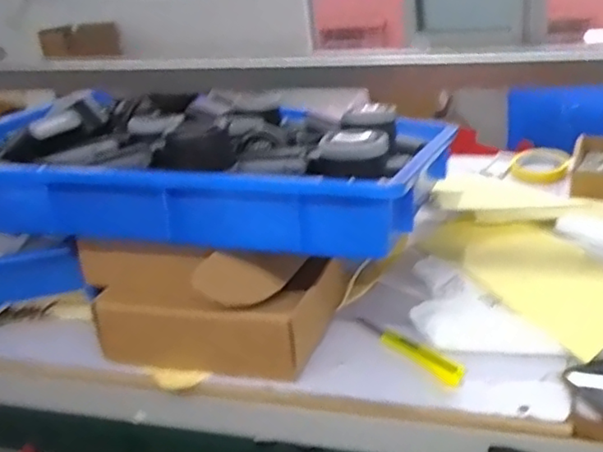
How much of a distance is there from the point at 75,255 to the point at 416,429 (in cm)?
39.5

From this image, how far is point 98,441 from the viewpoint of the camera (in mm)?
1278

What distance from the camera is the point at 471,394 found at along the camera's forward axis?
55.9 centimetres

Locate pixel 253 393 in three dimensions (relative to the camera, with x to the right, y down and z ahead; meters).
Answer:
(-0.042, 0.158, 0.611)

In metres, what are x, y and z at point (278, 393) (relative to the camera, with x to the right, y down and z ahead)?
(-0.019, 0.157, 0.601)

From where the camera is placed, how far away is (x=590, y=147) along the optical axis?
3.176ft

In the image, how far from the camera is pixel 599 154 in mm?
965

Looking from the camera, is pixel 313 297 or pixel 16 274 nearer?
pixel 313 297

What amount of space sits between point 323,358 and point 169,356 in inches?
6.71

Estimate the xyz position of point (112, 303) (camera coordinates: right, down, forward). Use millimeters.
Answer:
(-184, 76, 651)

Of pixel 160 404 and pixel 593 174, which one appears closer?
pixel 160 404

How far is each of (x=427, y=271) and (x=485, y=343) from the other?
0.353 feet

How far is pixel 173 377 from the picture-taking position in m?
0.635

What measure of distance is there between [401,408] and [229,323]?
0.624ft

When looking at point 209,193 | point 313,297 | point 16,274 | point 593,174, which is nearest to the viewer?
point 209,193

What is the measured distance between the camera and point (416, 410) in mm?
557

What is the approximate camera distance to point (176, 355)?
685mm

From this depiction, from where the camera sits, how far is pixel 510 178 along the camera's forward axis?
102.3cm

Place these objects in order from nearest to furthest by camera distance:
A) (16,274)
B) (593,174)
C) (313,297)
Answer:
(313,297)
(16,274)
(593,174)

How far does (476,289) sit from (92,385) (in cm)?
41.5

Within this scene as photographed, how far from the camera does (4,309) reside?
766 millimetres

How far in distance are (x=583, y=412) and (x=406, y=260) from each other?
0.281 meters

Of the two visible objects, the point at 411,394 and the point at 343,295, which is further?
the point at 343,295
